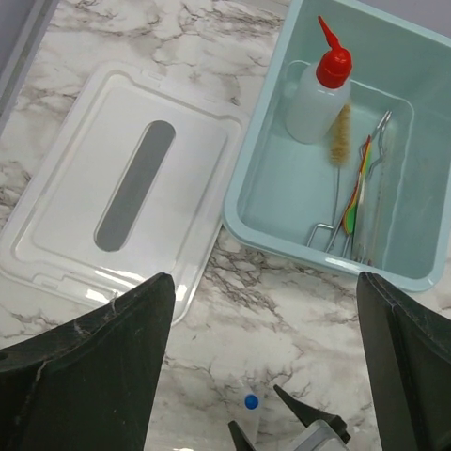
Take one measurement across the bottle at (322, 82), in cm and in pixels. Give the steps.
Physical size ≈ 5.6 cm
Edge pixels: (302, 76), (350, 92)
Size in pixels = sqrt((350 - 302)^2 + (92 - 76)^2) = 51 px
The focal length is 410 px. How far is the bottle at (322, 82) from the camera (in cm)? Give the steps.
Distance from the camera = focal length * physical size / size in pixels = 410 * 5.6 / 51 = 45.0 cm
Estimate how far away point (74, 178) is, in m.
0.459
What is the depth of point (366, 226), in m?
0.524
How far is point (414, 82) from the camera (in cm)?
50.7
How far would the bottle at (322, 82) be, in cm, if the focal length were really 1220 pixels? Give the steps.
Distance from the camera = focal length * physical size / size in pixels = 1220 * 5.6 / 51 = 134.0 cm
